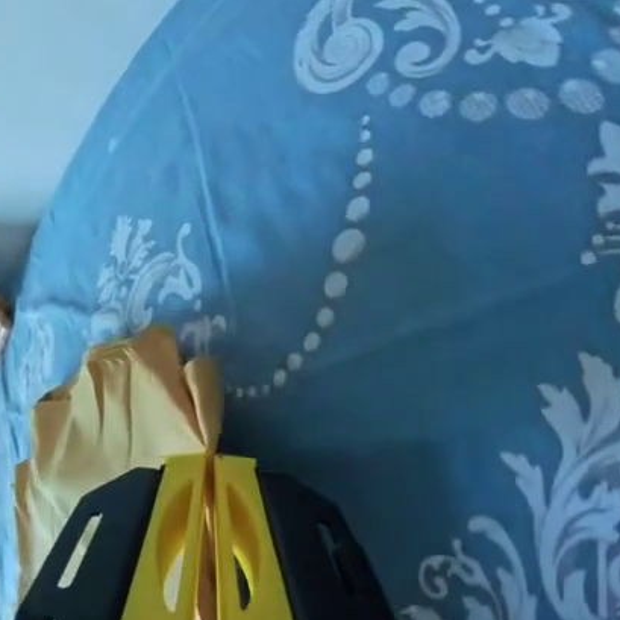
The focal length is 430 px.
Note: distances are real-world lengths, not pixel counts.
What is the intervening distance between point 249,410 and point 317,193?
124 millimetres

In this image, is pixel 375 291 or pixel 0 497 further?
pixel 0 497

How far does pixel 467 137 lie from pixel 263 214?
0.421 ft

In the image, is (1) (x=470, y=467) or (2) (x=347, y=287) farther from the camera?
(2) (x=347, y=287)

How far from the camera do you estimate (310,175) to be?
0.804 feet

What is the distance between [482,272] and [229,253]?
166 millimetres

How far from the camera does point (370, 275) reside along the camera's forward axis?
200 millimetres

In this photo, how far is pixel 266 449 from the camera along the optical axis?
0.216m

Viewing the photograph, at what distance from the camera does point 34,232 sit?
0.757 meters

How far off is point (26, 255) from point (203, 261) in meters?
0.679

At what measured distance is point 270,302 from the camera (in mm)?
243

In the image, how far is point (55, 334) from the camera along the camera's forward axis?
1.744 feet

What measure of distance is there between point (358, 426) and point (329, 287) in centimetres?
7.0

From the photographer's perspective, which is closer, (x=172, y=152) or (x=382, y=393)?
(x=382, y=393)

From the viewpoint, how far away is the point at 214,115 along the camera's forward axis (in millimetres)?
332

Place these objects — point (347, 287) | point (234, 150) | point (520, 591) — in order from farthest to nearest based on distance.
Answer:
point (234, 150) → point (347, 287) → point (520, 591)

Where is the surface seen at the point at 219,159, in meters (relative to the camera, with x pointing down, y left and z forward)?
(-0.114, 0.061, 0.315)

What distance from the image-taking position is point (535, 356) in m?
0.141

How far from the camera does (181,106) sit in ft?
1.232

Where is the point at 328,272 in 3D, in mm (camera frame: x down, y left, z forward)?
(-19, -9, 218)

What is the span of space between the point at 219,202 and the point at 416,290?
17.3cm

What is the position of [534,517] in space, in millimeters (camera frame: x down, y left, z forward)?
(60, -78, 123)

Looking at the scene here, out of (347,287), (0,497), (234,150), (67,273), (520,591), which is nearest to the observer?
(520,591)
